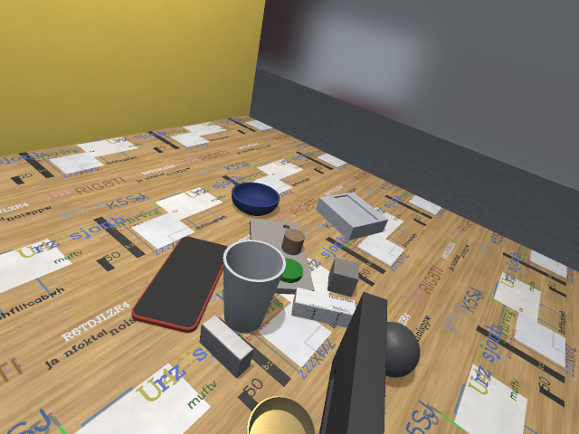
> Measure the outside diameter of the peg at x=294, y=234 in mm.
30 mm
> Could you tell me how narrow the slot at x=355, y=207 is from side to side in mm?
37 mm
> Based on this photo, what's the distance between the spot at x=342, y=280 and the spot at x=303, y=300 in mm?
71 mm
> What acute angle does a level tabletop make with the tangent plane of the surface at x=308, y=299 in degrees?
1°
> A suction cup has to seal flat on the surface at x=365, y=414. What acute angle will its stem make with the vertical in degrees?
0°
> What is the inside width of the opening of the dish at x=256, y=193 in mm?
76 mm
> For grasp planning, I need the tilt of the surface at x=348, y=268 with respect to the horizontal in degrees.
0°
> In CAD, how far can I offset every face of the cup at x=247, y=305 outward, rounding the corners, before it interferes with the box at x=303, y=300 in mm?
33 mm
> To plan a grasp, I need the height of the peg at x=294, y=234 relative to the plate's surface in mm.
26 mm
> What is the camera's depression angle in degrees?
32°
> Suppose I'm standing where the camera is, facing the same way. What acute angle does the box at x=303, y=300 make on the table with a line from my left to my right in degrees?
6°
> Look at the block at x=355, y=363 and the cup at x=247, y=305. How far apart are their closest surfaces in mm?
79 mm
